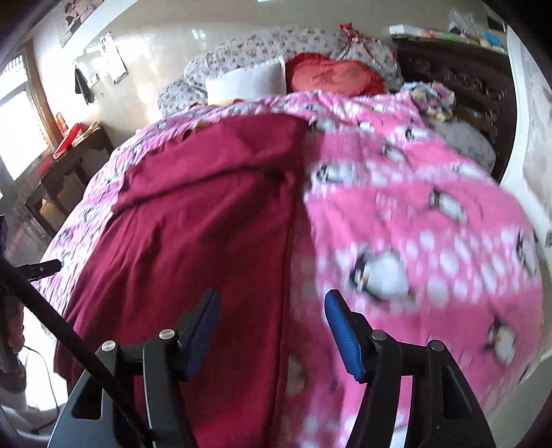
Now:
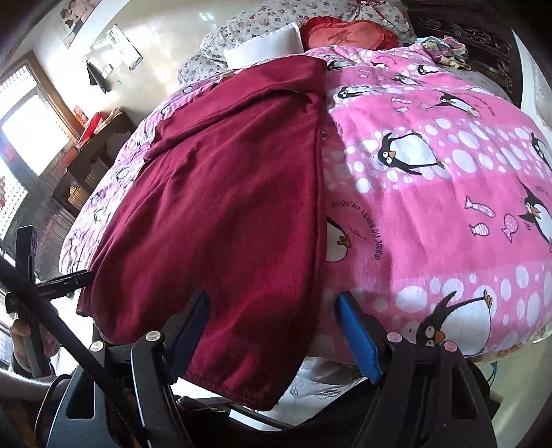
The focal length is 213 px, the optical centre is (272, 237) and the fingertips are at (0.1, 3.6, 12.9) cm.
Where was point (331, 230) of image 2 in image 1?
[291, 366]
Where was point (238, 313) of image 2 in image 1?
[210, 429]
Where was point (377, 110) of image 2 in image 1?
[358, 215]
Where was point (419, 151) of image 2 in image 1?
[394, 277]
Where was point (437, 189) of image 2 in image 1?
[402, 325]
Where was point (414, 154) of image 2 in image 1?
[388, 281]
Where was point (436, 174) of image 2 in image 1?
[406, 308]
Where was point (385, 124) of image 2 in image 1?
[364, 236]
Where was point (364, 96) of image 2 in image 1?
[345, 187]
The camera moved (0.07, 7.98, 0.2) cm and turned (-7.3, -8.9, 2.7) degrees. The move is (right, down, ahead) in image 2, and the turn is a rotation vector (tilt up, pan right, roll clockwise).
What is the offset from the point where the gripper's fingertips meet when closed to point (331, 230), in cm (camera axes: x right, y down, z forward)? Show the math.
In image 1: (291, 366)
Lens distortion: too large to triangulate
Estimated depth: about 14.2 cm
Right of the camera = (x - centre x) * depth / focal length = (331 - 272) * 14.2 / 213 = 3.9 cm
Down from the camera = (y - centre y) * depth / focal length = (230 - 237) * 14.2 / 213 = -0.5 cm
From the fingertips = (right, down, depth) - fingertips = (3.9, -0.5, 14.2) - (0.1, 3.6, 12.9) = (3.8, -4.1, 1.3) cm
If I closed now, would that point be between the fingertips? no
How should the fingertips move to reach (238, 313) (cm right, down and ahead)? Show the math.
In image 1: (210, 429)
Lens distortion: too large to triangulate
Estimated depth: about 11.8 cm
Right of the camera: about -2.0 cm
Down from the camera: about 4.5 cm
From the fingertips = (right, down, depth) - fingertips = (-2.0, 4.5, 11.8) - (0.1, 3.6, 12.9) = (-2.1, 0.9, -1.1) cm
If I closed now, would that point be between the fingertips? maybe
